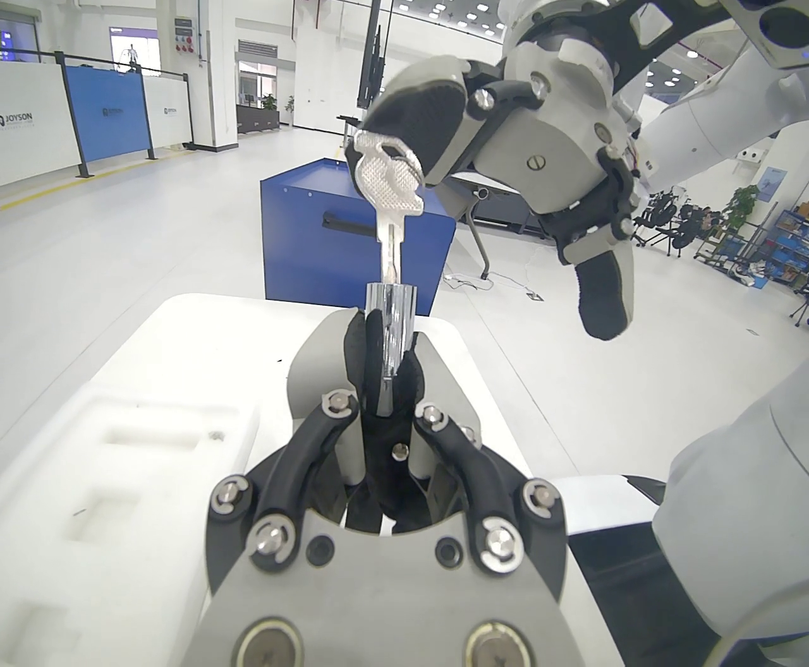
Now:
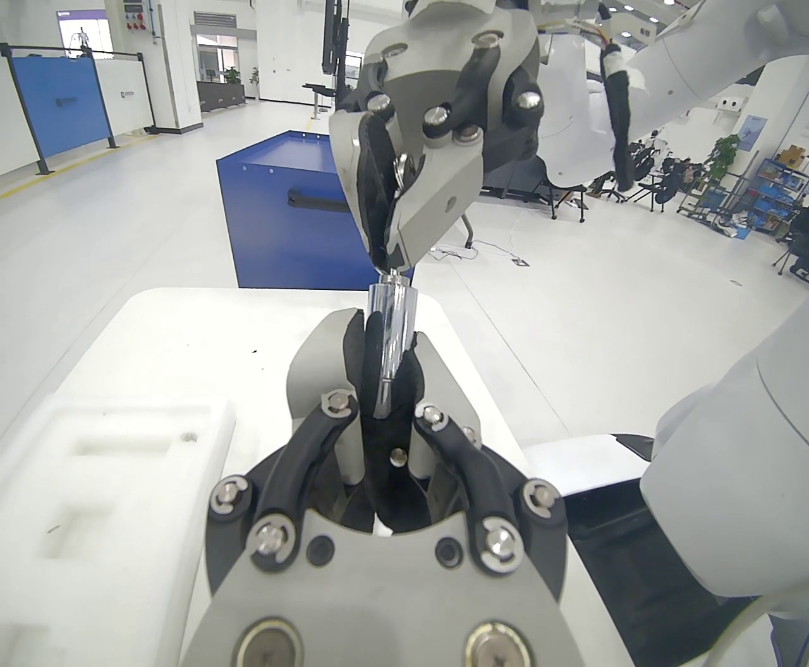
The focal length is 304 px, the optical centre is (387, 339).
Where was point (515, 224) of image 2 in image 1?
[531, 259]
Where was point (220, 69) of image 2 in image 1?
[259, 95]
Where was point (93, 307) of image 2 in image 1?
[118, 307]
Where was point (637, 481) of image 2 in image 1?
[648, 524]
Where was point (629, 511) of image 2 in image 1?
[639, 556]
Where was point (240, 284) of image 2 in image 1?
[267, 296]
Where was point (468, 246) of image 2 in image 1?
[483, 277]
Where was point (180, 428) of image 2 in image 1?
[208, 426]
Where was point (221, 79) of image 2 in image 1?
[258, 105]
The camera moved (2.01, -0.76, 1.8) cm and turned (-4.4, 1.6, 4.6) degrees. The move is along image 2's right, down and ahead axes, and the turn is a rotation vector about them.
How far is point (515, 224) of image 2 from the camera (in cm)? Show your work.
In image 1: (531, 259)
Lens distortion: small
Without the rotation = (531, 259) rotated by (4.4, -1.6, -4.6) degrees = (516, 223)
Shift in x = 516 − 515 = 1 px, too small to triangulate
Depth ≈ 337.0 cm
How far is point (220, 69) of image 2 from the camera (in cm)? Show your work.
In image 1: (259, 95)
Lens distortion: too large to triangulate
Depth ≈ 537.5 cm
